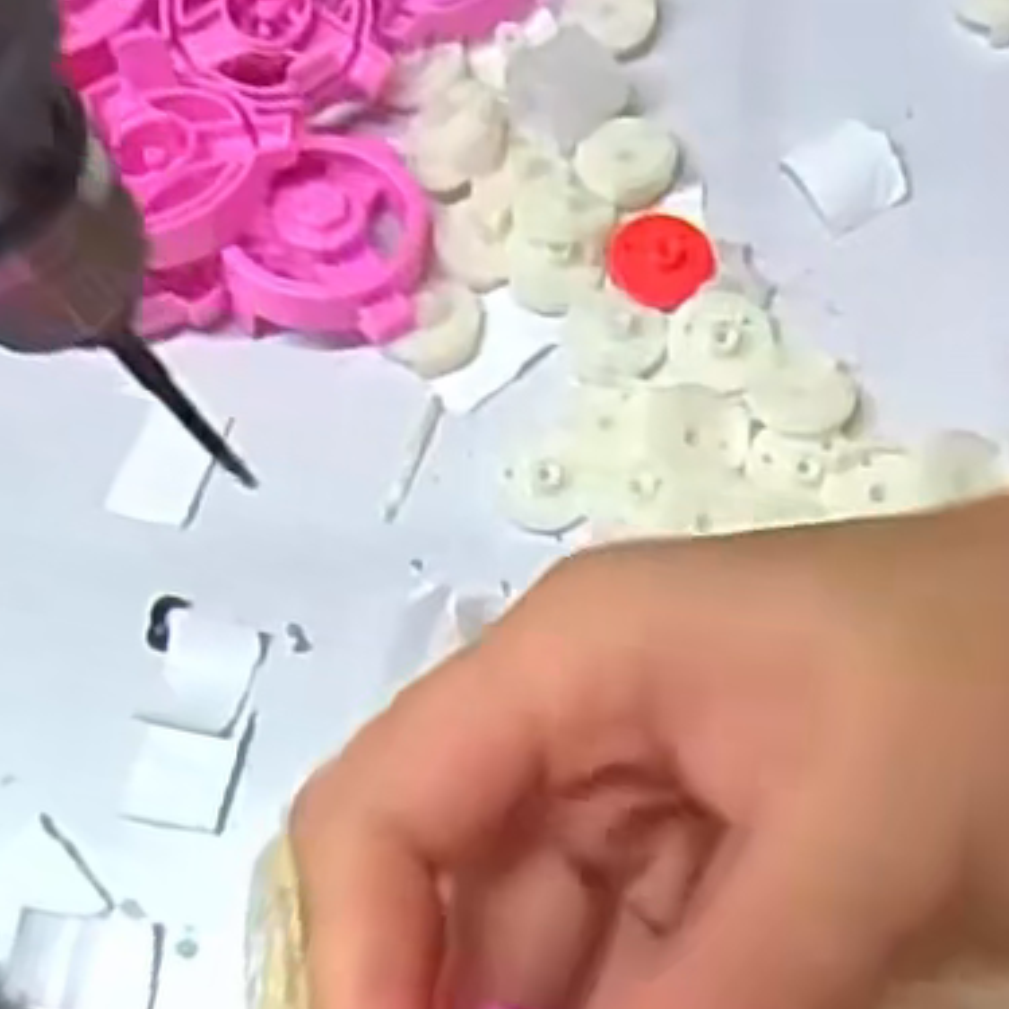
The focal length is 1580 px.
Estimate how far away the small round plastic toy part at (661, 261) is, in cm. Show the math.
Edges: (605, 261), (717, 261)
Actual size ≈ 2.5 cm
Apparent size = 717 − 605 = 112 px
Distance from the camera = focal length × actual size / apparent size = 1580 × 2.5 / 112 = 35.3 cm
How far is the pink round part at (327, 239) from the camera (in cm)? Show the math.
Edges: (221, 253), (432, 251)
Actual size ≈ 4.9 cm
Apparent size = √((432 − 221)² + (253 − 251)²) = 211 px
Distance from the camera = focal length × actual size / apparent size = 1580 × 4.9 / 211 = 36.7 cm
